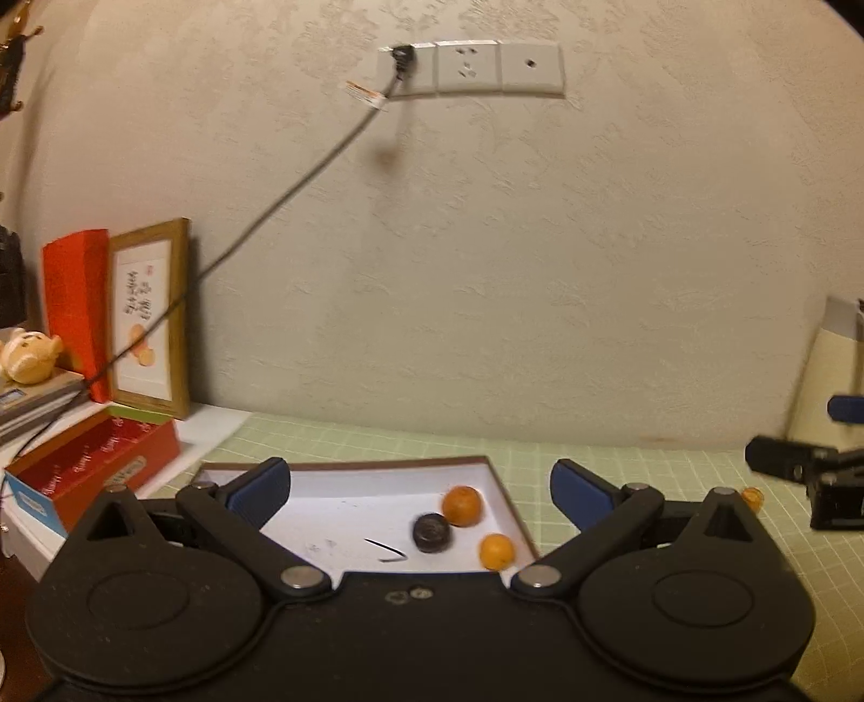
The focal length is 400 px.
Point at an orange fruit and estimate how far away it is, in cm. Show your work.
Position in the image: (463, 503)
Opposite edges: (441, 504), (482, 507)
Apparent size = √((482 - 441)² + (507 - 504)²) = 41 px
True size ≈ 4.1 cm
Depth = focal length · true size / apparent size = 400 · 4.1 / 41 = 40.0 cm
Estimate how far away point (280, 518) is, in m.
0.390
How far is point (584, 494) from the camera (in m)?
0.112
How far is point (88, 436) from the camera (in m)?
0.463
